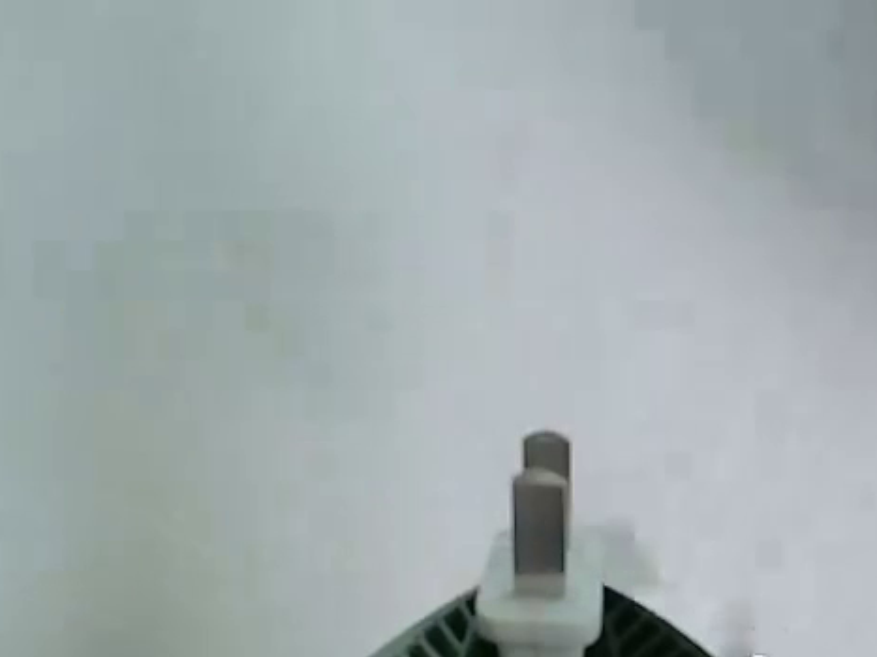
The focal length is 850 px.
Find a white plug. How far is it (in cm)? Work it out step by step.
Position in the image: (539, 605)
Edge pixels: (479, 630), (600, 630)
Span in pixels = 600 - 479 = 121 px
Actual span ≈ 1.6 cm
Depth = focal length · actual span / span in pixels = 850 · 1.6 / 121 = 11.2 cm
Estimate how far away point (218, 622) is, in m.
0.266
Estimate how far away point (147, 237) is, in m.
0.271
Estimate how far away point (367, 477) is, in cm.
26.9
